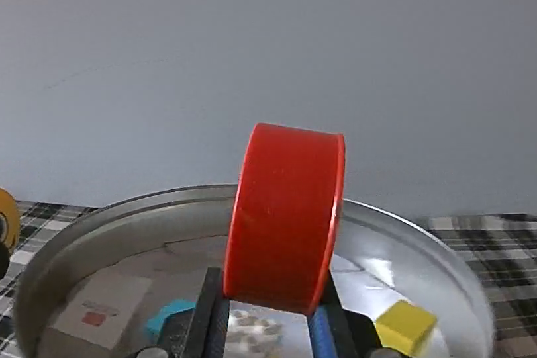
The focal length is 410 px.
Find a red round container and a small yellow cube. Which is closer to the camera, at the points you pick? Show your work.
Red round container: pixel (291, 189), depth ≈ 9.6 cm
Small yellow cube: pixel (404, 324), depth ≈ 17.8 cm
Depths: 9.6 < 17.8
Answer: red round container
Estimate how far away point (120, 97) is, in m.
0.400
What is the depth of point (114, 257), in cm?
29.6
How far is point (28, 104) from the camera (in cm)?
40.5
